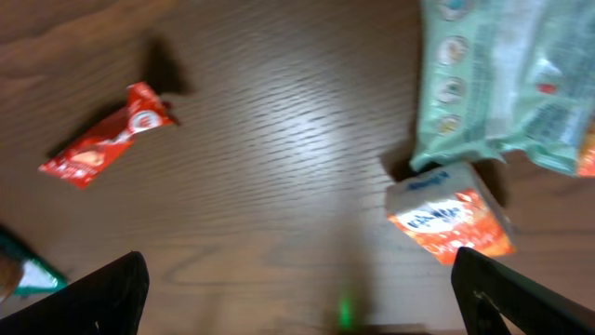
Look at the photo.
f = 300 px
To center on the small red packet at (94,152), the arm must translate left.
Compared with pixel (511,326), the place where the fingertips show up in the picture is higher.
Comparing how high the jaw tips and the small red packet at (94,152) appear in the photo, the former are lower.
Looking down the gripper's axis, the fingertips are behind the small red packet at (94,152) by 12 centimeters.
